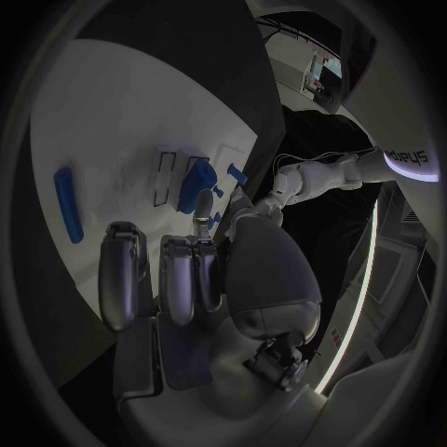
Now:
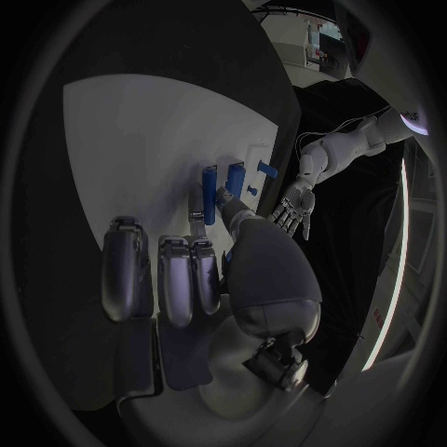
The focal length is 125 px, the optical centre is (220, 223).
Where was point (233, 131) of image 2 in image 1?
[204, 124]
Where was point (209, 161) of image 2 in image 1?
[169, 147]
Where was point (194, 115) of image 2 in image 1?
[160, 94]
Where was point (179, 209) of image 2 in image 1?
[131, 193]
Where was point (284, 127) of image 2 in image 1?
[264, 140]
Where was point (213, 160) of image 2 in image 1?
[174, 147]
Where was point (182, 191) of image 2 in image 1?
[135, 173]
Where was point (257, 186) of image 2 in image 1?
[224, 189]
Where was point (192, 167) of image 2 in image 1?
[149, 149]
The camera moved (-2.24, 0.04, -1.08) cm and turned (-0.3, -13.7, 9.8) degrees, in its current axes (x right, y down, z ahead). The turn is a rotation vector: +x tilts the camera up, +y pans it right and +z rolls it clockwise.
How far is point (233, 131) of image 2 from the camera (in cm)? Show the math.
Match in image 1: (204, 124)
Lens distortion: too large to triangulate
Depth by eye ≈ 16.0 cm
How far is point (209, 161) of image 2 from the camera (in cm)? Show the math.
Match in image 1: (169, 147)
Lens distortion: too large to triangulate
Depth by eye ≈ 14.9 cm
